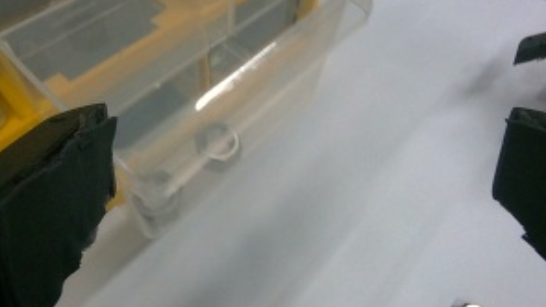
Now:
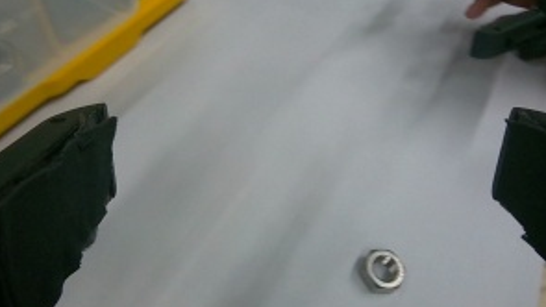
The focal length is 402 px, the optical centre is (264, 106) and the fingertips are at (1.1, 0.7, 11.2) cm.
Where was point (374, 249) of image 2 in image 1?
[467, 302]
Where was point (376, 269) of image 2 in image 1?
out of view
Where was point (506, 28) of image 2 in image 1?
out of view
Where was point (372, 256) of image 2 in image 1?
out of view
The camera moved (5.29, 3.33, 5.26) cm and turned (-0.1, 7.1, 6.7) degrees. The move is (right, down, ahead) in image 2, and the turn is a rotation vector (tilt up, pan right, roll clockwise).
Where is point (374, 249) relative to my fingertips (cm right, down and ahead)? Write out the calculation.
Same point in image 1: (467, 302)
Lens distortion: small
With the camera's turn undone = (467, 302) rotated by (0.1, -7.1, -6.7) degrees = (428, 270)
Shift in x = 428 - 374 = 54 px
Pixels from centre = 428 - 264 = 164 px
Depth = (focal length × move right - pixels from centre × move ahead) / shift = (402 × 5.29 - 164 × 5.26) / 54 = (2126.58 - 862.64) / 54 = 1263.94 / 54 = 23.4 cm
Right of the camera = (x - centre x) × depth / focal length = (374 - 264) × 23.4 / 402 = 6.4 cm
Down from the camera = (y - centre y) × depth / focal length = (249 - 106) × 23.4 / 402 = 8.3 cm
From the fingertips = (right, down, depth) - fingertips = (6.4, 8.3, 23.4) - (1.1, 0.7, 11.2) = (5.3, 7.6, 12.2) cm
Is that point where the fingertips would close? no
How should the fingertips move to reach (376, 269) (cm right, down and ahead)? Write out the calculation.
Same point in image 1: out of view, so can't triangulate
Depth by eye ≈ 22.4 cm
Right of the camera = (x - centre x) × depth / focal length = (376 - 264) × 22.4 / 402 = 6.2 cm
Down from the camera = (y - centre y) × depth / focal length = (269 - 106) × 22.4 / 402 = 9.1 cm
From the fingertips = (right, down, depth) - fingertips = (6.2, 9.1, 22.4) - (1.1, 0.7, 11.2) = (5.1, 8.4, 11.2) cm
Is that point where the fingertips would close? no
